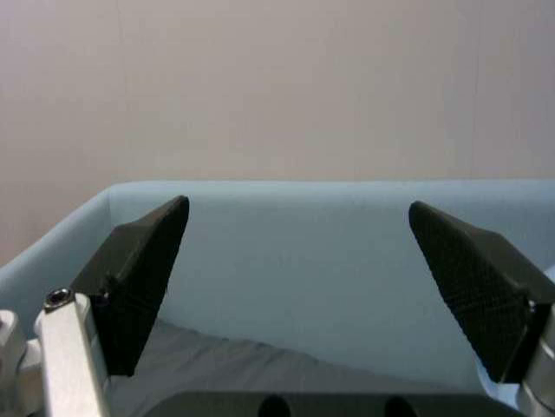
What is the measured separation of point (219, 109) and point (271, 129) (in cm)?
19.6

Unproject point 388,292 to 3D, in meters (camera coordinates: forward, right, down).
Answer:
(0.738, 0.297, 0.162)

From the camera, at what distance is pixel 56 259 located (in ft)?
2.922

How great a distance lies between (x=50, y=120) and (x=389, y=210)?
1438mm

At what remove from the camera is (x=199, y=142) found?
3.287 ft

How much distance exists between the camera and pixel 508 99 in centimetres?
67.0

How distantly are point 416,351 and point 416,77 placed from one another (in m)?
0.536

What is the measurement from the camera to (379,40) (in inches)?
29.15

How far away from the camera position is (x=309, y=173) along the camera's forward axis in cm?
87.1

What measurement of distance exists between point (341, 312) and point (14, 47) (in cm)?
162.0

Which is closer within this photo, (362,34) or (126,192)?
(362,34)

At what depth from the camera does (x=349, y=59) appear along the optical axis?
775 millimetres

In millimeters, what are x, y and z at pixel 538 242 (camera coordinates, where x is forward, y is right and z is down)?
(612, 577, 54)

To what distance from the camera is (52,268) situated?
2.876ft

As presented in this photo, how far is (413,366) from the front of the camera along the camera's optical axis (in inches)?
29.31

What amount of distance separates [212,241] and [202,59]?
0.459m

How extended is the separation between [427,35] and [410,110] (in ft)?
0.461

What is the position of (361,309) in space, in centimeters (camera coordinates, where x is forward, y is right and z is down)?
(77.1, 23.6, 20.5)

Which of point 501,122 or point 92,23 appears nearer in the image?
point 501,122

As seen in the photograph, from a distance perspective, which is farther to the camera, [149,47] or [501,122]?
[149,47]

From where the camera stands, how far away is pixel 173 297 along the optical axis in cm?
102.3
